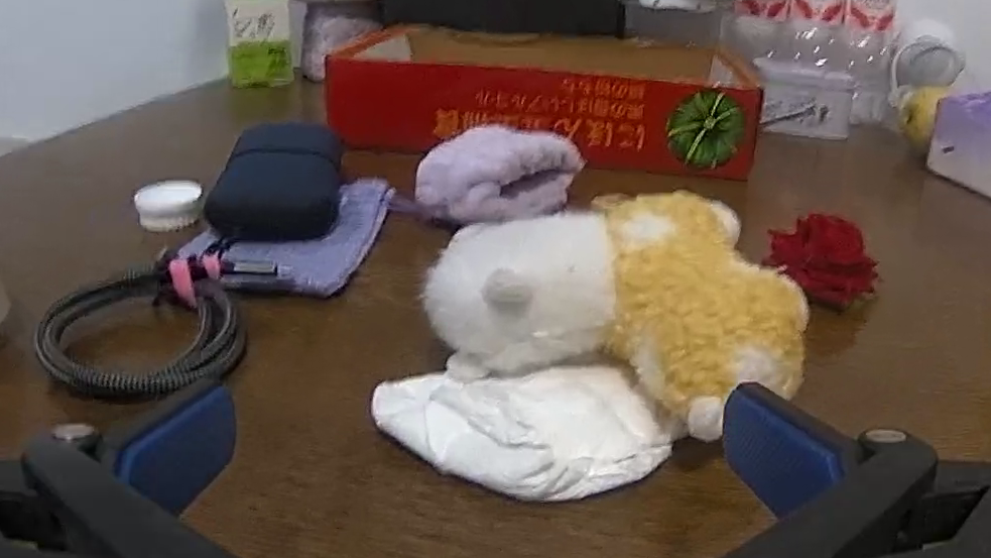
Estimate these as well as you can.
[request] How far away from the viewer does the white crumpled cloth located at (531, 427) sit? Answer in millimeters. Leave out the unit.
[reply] 224
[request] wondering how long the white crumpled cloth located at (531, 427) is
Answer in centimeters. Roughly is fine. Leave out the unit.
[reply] 10
